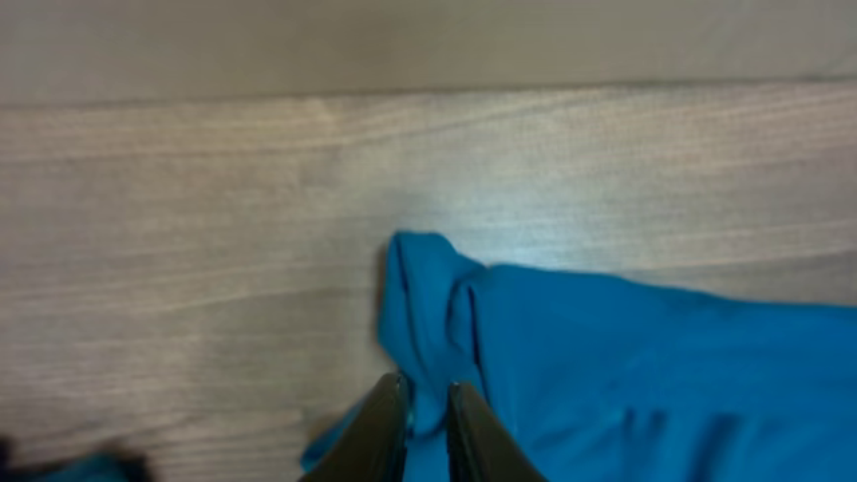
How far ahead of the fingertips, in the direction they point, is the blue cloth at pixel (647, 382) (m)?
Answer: 0.177
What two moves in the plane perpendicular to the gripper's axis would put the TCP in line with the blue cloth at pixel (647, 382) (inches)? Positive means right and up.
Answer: (6.5, -6.6)
